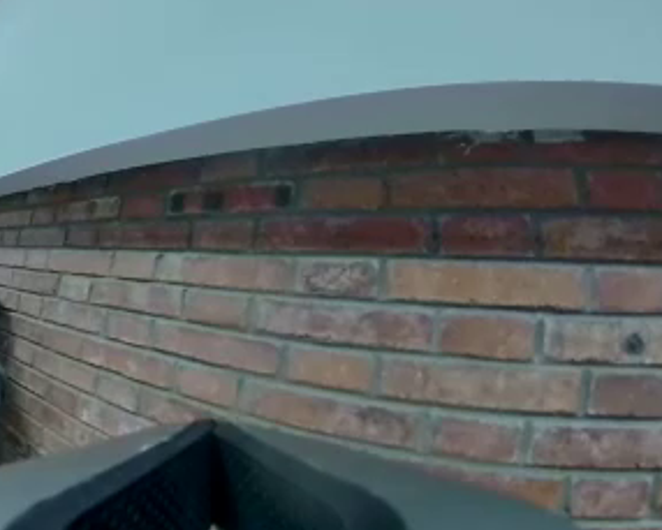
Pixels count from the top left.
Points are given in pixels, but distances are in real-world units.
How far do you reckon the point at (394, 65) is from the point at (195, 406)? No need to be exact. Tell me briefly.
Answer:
Around 511 millimetres, point to point.
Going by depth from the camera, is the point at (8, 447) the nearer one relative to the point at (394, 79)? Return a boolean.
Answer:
false
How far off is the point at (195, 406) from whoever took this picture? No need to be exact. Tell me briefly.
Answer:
The camera is 476 millimetres from the point at (195, 406).
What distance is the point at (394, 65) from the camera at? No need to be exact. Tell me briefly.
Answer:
Roughly 329 millimetres from the viewpoint.
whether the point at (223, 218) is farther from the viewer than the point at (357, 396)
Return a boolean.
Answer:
true
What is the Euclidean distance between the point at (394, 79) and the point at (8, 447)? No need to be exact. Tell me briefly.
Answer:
1090 millimetres
